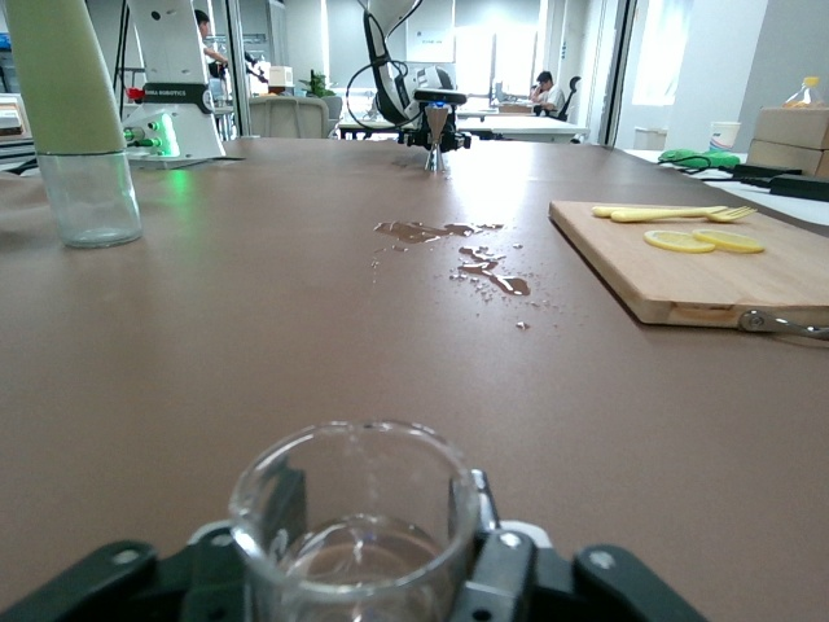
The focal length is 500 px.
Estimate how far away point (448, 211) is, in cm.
62.9
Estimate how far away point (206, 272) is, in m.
0.398
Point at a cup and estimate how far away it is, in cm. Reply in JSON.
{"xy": [355, 515], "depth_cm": 15.4}
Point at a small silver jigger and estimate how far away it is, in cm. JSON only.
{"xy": [435, 113], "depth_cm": 93.2}
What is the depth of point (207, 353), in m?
0.276
